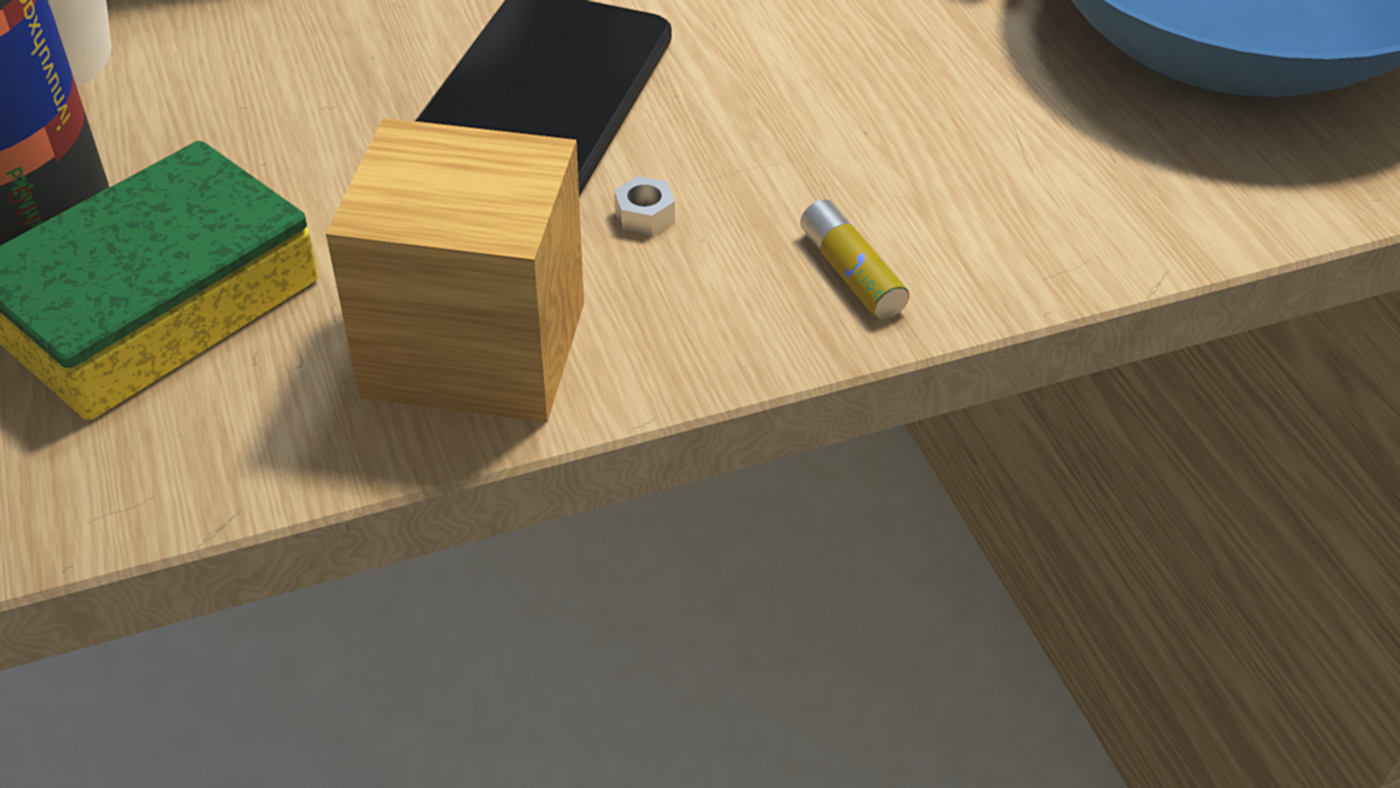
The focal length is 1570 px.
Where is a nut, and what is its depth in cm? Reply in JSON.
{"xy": [644, 206], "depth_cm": 56.3}
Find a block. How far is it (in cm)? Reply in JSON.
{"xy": [460, 268], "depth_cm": 44.9}
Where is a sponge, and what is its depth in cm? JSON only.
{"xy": [148, 276], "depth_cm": 49.0}
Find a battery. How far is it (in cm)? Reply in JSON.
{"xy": [854, 259], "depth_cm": 52.6}
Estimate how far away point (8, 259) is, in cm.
49.5
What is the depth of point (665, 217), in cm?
55.1
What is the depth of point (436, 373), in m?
0.48
